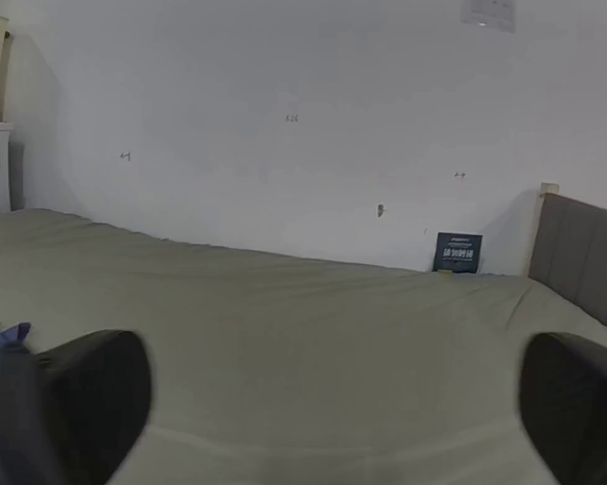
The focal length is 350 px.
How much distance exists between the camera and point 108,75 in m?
1.164

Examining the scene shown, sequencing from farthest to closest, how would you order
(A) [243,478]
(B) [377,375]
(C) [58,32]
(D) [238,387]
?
(C) [58,32]
(B) [377,375]
(D) [238,387]
(A) [243,478]

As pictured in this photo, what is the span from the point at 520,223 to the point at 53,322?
4.759ft

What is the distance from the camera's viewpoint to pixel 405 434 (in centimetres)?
47.6

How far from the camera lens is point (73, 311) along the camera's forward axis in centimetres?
66.5

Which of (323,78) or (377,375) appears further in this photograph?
(323,78)

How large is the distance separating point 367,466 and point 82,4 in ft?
5.823

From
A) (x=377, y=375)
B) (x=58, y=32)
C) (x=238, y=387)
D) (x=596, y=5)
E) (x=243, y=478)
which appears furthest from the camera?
(x=58, y=32)

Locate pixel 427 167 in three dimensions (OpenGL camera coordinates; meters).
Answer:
(0.428, 0.249, -1.146)

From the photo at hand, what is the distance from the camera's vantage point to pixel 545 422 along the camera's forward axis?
0.233 ft

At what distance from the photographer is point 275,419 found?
49.9 cm

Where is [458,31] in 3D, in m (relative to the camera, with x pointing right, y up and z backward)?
(0.538, 0.719, -0.991)

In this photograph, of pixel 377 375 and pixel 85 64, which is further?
pixel 85 64

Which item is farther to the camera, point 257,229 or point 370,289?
point 257,229

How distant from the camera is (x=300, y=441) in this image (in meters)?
0.462

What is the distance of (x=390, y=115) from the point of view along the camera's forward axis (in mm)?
1107

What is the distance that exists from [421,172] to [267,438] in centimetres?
97.7

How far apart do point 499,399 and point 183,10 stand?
1.480 meters

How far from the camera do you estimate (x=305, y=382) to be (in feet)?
1.936

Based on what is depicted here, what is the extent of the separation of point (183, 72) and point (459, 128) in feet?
3.318

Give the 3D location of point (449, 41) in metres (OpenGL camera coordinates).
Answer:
(0.504, 0.681, -1.007)

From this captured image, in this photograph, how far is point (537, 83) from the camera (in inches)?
39.64

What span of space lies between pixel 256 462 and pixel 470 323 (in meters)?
0.603
